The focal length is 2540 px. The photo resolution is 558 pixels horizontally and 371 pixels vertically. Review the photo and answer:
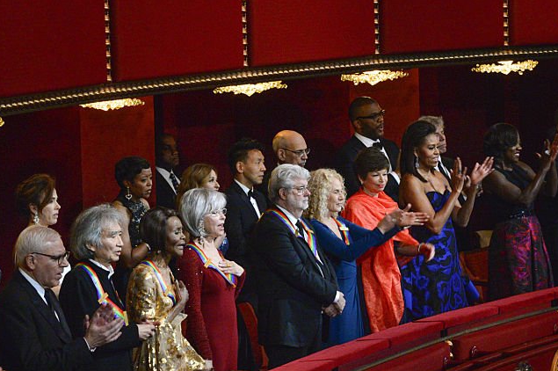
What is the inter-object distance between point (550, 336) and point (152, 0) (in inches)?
109

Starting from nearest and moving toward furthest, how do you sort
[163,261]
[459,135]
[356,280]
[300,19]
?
[163,261]
[356,280]
[300,19]
[459,135]

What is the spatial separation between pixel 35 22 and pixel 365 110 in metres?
3.05

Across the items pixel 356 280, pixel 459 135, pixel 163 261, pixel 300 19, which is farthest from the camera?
pixel 459 135

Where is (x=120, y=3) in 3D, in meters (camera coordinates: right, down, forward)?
(-0.73, -0.84, 11.69)

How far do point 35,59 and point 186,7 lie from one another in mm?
1701

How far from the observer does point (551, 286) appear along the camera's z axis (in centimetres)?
1344

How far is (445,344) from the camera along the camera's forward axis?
458 inches

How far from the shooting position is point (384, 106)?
54.2ft

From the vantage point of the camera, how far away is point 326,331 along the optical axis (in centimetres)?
1114

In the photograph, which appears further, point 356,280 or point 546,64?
point 546,64

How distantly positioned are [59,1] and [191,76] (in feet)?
5.18

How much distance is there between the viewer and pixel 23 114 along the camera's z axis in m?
12.8

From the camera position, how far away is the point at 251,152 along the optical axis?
11.9 metres

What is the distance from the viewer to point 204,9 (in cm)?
1255

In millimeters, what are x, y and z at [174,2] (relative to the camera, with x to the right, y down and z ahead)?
(-503, -881, 12233)

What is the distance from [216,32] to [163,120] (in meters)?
2.31

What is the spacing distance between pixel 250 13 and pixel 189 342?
4048mm

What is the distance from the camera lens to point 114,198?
1334 centimetres

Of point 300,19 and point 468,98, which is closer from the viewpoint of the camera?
point 300,19

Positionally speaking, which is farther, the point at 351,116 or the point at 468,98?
the point at 468,98

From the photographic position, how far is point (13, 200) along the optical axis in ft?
41.1

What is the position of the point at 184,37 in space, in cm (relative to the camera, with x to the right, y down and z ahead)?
(-46, -72, 1236)
